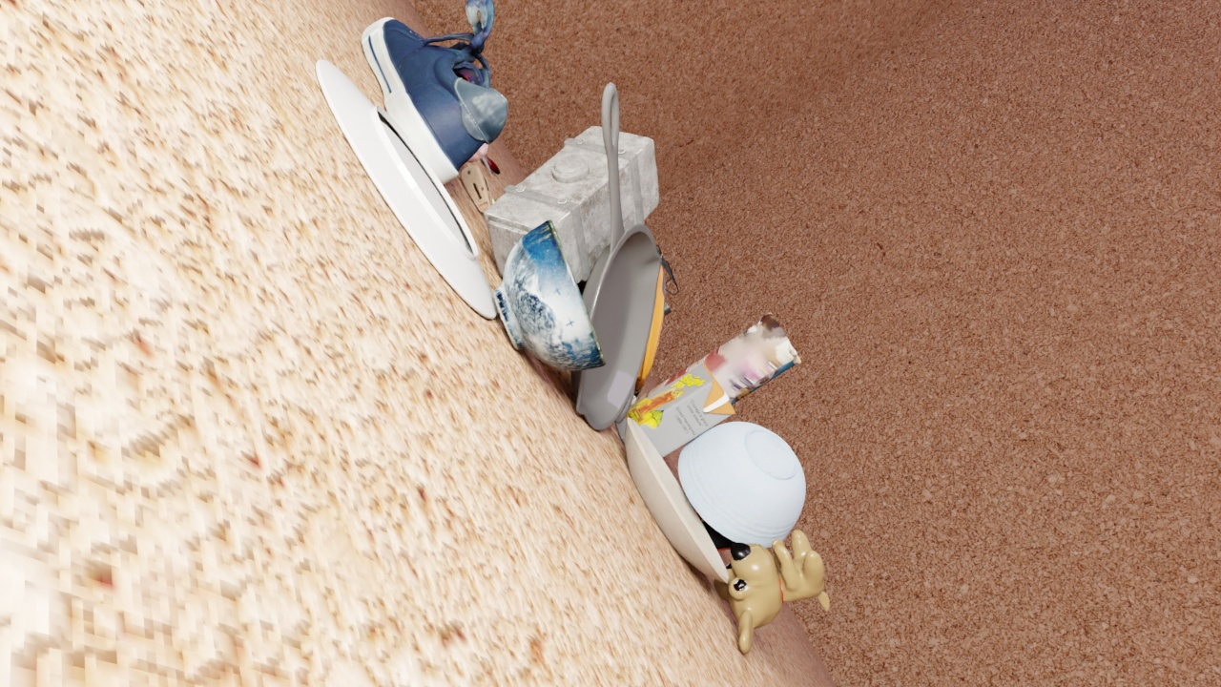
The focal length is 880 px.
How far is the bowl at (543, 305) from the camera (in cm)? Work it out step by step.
Opposite edges: (531, 229), (582, 370)
True size ≈ 11.1 cm
Size in the image = √((582 − 531)² + (370 − 229)²) = 150 px
Depth = focal length × true size ÷ size in the image = 880 × 11.1 ÷ 150 = 65.1 cm
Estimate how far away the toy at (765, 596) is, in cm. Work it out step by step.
Opposite edges: (721, 598), (822, 559)
True size ≈ 11.1 cm
Size in the image = √((822 − 721)² + (598 − 559)²) = 108 px
Depth = focal length × true size ÷ size in the image = 880 × 11.1 ÷ 108 = 90.4 cm
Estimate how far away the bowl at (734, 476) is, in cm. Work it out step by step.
Opposite edges: (678, 479), (805, 480)
True size ≈ 14.0 cm
Size in the image = √((805 − 678)² + (480 − 479)²) = 127 px
Depth = focal length × true size ÷ size in the image = 880 × 14.0 ÷ 127 = 97.0 cm
